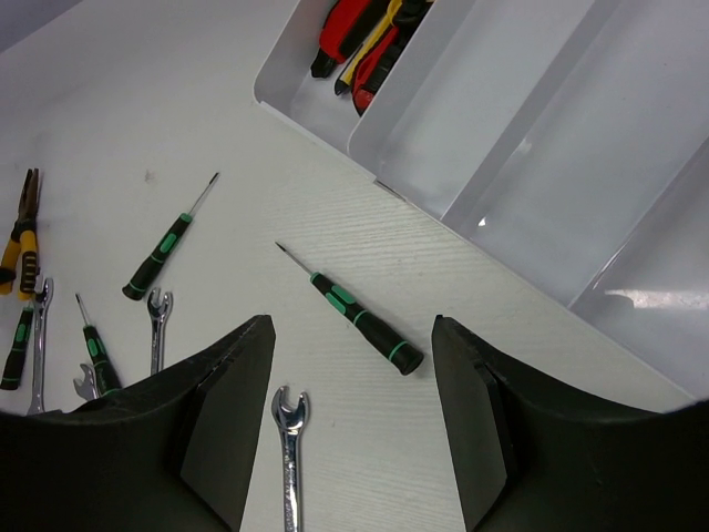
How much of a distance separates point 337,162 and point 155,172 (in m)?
0.212

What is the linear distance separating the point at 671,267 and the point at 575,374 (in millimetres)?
71

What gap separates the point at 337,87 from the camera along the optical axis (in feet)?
1.039

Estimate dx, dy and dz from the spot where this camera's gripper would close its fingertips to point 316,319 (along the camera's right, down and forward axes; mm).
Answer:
(-25, 19, 168)

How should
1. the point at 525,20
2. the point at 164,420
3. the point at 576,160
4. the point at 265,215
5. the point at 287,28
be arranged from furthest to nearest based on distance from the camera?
the point at 265,215
the point at 287,28
the point at 525,20
the point at 576,160
the point at 164,420

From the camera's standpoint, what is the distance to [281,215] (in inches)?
13.53

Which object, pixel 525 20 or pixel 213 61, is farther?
pixel 213 61

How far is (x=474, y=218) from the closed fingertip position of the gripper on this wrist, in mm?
145

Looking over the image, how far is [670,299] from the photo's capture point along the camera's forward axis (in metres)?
0.213

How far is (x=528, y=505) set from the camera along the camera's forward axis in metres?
0.067

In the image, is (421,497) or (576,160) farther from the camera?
(421,497)

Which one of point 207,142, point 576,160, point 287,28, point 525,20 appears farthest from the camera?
point 207,142

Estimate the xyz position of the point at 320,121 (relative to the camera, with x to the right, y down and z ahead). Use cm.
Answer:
(-2.3, -10.9, 33.3)

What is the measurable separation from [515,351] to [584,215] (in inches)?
3.31

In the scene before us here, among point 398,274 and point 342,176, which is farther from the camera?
point 342,176

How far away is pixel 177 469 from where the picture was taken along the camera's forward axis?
72 millimetres

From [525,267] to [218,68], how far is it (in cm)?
32.6

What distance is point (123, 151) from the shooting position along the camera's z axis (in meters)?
0.461

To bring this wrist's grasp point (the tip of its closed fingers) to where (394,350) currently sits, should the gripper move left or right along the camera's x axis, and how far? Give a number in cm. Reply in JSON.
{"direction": "right", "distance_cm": 2.7}

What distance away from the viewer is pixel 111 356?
432mm

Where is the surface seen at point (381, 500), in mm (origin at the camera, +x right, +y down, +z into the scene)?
(20, 151, 277)

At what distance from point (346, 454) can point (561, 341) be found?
157 millimetres

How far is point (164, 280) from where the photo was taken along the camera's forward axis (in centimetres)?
40.5

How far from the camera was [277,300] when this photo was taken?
33.7 cm

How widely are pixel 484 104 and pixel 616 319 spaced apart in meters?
0.146

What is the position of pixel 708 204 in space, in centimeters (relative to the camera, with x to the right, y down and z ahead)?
(17.4, -2.9, 20.9)

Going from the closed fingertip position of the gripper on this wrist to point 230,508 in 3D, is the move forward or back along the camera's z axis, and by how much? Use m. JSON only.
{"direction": "back", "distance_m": 0.048}
